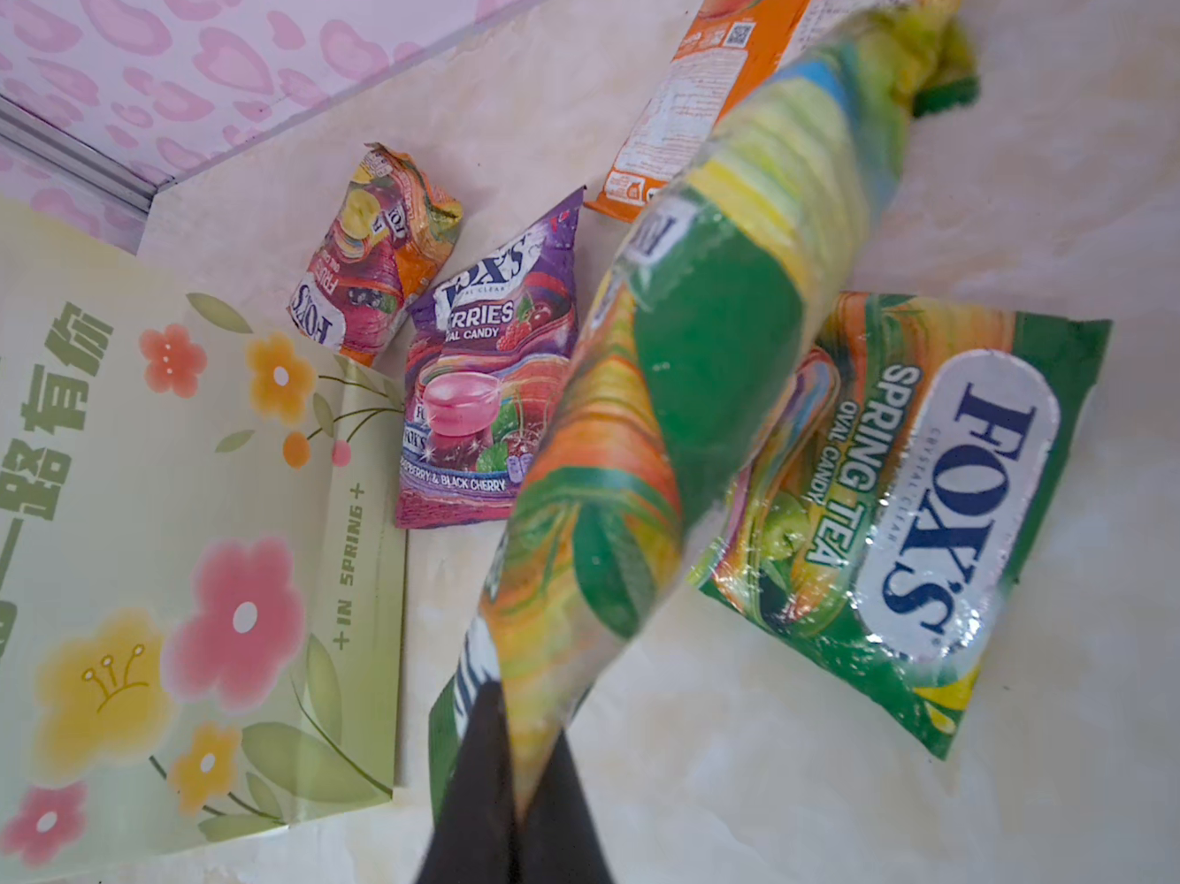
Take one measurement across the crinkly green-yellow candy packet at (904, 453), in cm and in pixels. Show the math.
Real size ≈ 12.8 cm
Opposite edges: (820, 665), (965, 304)
Size in the image = sqrt((965 - 820)^2 + (665 - 304)^2) = 389 px
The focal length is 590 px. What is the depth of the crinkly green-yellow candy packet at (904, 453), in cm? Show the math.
Depth = focal length * real size / size in the image = 590 * 12.8 / 389 = 19.4 cm
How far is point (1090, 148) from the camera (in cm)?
22.4
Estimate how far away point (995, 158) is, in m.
0.240
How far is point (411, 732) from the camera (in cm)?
31.1
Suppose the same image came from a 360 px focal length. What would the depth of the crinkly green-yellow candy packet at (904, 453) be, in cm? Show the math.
Depth = focal length * real size / size in the image = 360 * 12.8 / 389 = 11.8 cm
